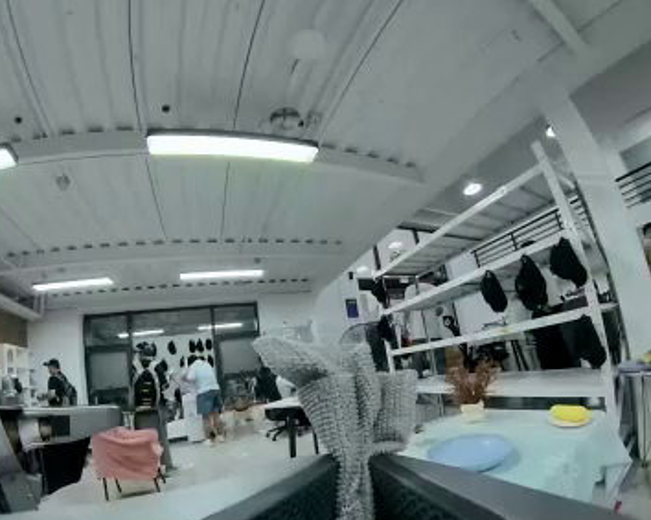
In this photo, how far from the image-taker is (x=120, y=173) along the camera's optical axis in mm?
2352

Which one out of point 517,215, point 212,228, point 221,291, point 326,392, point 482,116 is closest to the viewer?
point 326,392

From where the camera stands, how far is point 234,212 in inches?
130.84

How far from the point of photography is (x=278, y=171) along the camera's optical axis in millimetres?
2829

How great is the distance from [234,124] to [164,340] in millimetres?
4402

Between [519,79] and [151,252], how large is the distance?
4528 mm

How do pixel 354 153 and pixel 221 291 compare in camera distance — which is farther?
pixel 221 291

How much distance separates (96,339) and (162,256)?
9.040ft

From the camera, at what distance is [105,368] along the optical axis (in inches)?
167.94

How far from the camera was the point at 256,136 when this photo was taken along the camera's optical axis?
6.318 ft

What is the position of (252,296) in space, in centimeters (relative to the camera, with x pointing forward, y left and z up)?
(560.5, 149.7, -72.6)

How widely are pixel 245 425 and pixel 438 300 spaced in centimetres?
408.9

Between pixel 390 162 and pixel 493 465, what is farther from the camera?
pixel 390 162

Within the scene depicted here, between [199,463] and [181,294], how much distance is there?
3305 millimetres

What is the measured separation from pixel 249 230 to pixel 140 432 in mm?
2712

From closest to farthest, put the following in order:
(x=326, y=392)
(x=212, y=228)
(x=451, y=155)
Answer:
(x=326, y=392)
(x=451, y=155)
(x=212, y=228)

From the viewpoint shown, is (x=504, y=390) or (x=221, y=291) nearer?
(x=504, y=390)

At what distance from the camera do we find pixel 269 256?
428.2cm

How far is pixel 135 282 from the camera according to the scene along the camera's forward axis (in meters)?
4.533

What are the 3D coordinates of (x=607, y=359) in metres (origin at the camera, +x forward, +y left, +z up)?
(0.901, -1.383, -0.424)

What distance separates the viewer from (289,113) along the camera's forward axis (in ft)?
5.706

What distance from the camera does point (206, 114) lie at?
2.033m

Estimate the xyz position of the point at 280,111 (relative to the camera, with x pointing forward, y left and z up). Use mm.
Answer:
(1719, 293, 952)
